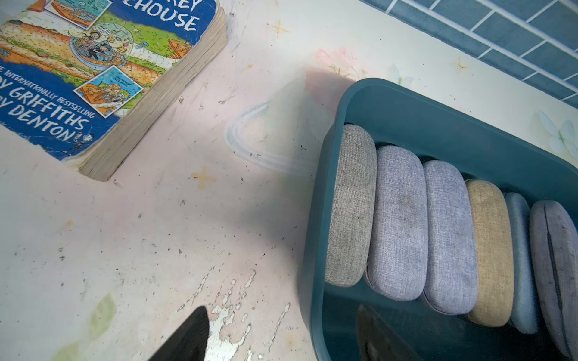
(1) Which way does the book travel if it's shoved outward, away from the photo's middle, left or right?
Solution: Left
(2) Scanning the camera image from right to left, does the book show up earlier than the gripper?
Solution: No
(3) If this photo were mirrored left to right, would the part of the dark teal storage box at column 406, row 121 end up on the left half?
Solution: Yes
